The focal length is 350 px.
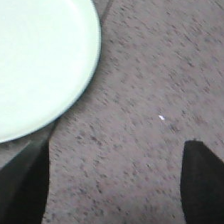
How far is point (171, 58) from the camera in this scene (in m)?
0.29

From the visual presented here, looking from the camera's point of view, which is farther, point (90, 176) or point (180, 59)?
point (180, 59)

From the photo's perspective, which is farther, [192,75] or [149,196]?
[192,75]

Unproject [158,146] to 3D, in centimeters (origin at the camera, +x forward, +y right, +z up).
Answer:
(26.1, 3.4, -2.5)

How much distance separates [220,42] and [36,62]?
16.1cm

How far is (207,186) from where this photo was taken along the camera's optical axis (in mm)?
97

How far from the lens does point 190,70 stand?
0.29 meters

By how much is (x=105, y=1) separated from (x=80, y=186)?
0.16 m

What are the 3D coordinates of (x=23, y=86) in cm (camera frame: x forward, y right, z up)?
(26.2, -6.6, 1.9)

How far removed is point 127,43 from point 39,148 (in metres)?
0.20

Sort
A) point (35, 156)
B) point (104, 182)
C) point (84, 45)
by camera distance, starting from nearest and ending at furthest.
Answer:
point (35, 156), point (104, 182), point (84, 45)

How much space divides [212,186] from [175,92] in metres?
0.19

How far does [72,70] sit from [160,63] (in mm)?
76

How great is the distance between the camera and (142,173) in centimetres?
25.2

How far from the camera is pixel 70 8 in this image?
29.0 cm

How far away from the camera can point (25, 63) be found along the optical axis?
26.9 cm

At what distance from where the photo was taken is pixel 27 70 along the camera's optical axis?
267 mm

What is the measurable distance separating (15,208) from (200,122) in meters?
0.21

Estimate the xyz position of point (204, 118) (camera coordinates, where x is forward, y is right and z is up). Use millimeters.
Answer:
(276, 72, -5)

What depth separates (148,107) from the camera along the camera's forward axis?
27.2 cm

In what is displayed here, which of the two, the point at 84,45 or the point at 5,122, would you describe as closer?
the point at 5,122

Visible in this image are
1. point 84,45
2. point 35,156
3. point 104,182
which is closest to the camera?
point 35,156

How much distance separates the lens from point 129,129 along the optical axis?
0.26 m
